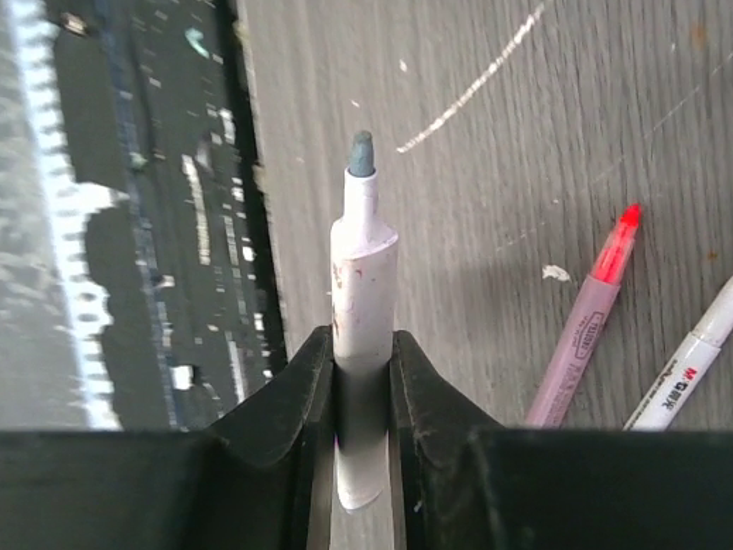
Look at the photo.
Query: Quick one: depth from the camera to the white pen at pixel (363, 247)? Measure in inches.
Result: 4.1 inches.
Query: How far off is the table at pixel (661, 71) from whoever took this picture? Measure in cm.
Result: 16.8 centimeters.
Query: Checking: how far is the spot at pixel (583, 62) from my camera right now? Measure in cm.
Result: 17.7 centimeters.
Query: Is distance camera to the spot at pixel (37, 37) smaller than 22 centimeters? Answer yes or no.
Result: No.
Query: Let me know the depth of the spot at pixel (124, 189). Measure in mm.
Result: 268 millimeters.
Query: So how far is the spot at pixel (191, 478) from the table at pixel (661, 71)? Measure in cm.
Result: 18.3 centimeters.
